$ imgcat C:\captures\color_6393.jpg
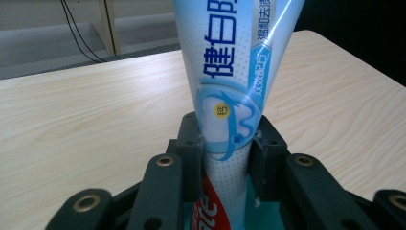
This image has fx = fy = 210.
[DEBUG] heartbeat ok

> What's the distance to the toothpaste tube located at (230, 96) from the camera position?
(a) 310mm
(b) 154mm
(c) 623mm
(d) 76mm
d
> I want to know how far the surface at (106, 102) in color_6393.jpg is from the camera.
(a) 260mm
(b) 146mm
a
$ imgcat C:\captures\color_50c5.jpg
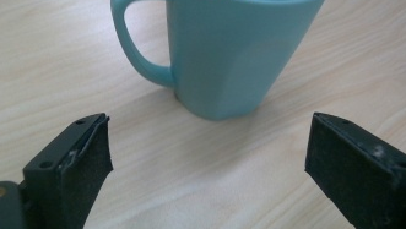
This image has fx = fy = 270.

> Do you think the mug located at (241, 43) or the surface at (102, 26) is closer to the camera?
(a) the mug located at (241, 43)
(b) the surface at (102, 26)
a
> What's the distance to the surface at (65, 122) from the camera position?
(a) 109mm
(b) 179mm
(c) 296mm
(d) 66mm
b
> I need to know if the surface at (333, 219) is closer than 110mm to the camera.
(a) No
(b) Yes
a
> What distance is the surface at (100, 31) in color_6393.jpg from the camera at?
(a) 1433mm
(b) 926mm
a
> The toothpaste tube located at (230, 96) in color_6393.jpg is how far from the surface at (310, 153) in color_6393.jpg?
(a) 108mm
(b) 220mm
b
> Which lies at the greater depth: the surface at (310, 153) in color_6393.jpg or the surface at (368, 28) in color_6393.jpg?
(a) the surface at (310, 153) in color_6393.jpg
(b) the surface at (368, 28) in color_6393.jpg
b
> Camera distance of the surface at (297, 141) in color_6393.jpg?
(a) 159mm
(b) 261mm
b
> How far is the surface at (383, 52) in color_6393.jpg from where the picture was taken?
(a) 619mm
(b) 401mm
a
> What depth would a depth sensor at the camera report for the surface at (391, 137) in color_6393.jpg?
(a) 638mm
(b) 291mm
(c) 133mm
b
